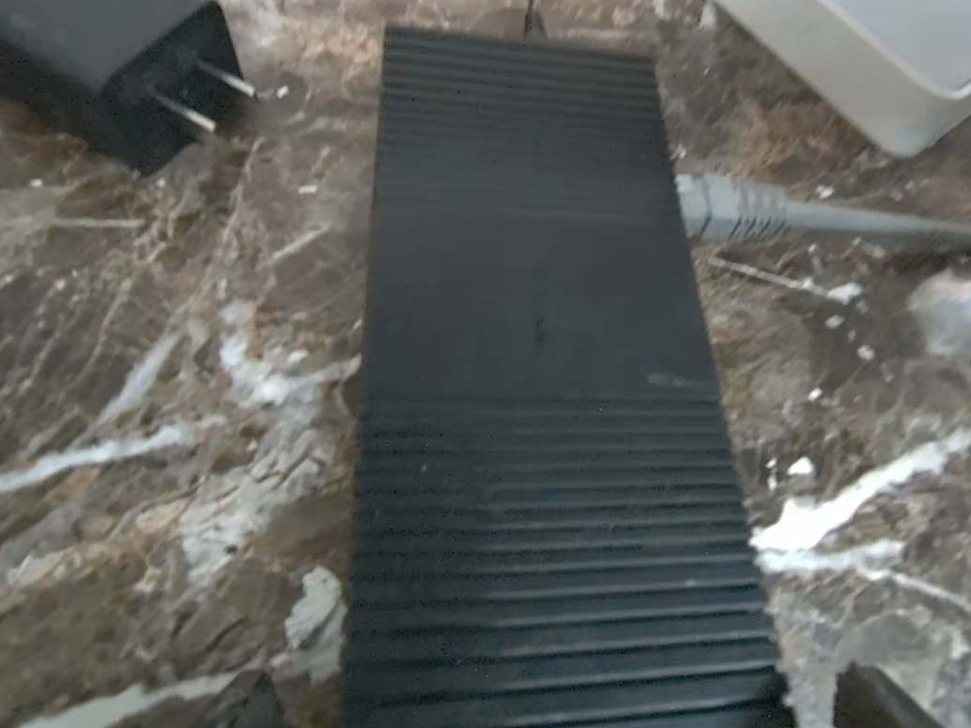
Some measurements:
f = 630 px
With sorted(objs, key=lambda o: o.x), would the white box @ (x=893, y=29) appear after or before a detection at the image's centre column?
After
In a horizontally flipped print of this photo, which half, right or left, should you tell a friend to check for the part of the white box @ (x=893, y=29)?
Left
